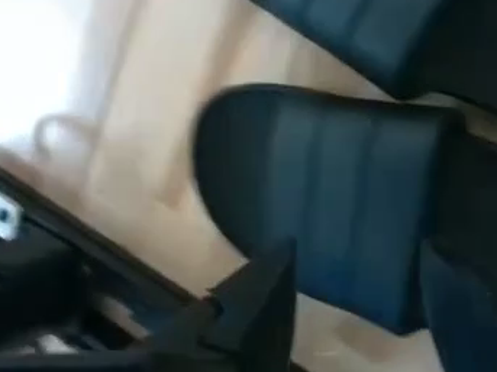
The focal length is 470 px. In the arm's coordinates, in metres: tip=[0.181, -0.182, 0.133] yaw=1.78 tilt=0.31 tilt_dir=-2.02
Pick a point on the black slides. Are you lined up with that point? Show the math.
Black slides: at (458, 213)
Going straight down, the gripper lands at: (395, 189)
Error right in the image ≈ 0.026 m
Error up in the image ≈ -0.013 m
Image right, in the arm's axes = (cos(yaw), sin(yaw)) = (cos(1.78), sin(1.78)) = (-0.208, 0.978)
Image up, in the arm's axes = (-sin(yaw), cos(yaw)) = (-0.978, -0.208)
Move = error right × image right + error up × image up = 0.026 × (-0.208, 0.978) + (-0.013) × (-0.978, -0.208) = (0.007, 0.028) m
New position = tip + move = (0.181, -0.182) + (0.007, 0.028) = (0.188, -0.154) m
Length of the move = √(0.007² + 0.028²) = 0.029 m
Lined up (within 0.02 m)? 0.029 ≥ 0.02, so no
